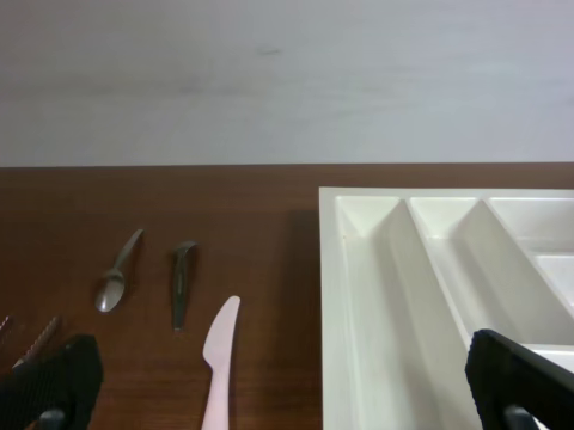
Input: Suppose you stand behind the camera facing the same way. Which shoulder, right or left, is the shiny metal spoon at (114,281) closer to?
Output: left
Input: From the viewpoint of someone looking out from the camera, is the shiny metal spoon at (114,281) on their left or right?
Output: left
